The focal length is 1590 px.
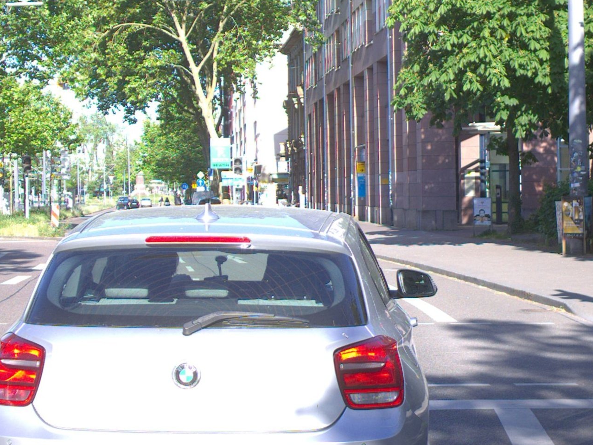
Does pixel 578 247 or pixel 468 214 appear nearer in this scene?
pixel 578 247

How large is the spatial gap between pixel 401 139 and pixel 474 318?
2078 inches

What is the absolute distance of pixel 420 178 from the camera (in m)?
62.8

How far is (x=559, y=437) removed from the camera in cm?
985

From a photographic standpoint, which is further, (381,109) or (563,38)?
(381,109)

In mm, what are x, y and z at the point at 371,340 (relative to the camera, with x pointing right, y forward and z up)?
(273, 5754, -425)

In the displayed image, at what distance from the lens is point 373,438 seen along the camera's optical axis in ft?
18.5

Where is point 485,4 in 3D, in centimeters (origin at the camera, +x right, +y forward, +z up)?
(426, 3570, 487)

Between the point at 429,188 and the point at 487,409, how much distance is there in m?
51.6

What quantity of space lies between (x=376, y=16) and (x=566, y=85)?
37101 mm

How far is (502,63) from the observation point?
36145 mm

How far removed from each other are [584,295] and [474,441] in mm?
12652

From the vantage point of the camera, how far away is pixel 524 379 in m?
12.9

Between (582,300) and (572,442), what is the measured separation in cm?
1165

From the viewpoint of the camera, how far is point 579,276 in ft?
87.8

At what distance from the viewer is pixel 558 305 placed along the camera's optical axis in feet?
70.9

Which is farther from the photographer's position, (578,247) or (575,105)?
(575,105)

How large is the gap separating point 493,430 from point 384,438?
4429 millimetres

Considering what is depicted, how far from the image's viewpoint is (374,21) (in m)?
79.5

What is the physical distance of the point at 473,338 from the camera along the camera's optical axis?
652 inches

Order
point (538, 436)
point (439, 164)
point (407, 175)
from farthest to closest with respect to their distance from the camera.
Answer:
1. point (407, 175)
2. point (439, 164)
3. point (538, 436)

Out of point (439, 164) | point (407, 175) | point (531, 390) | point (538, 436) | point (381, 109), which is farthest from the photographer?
point (381, 109)

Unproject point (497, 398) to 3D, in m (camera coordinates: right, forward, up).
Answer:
(1.47, 11.66, -1.29)
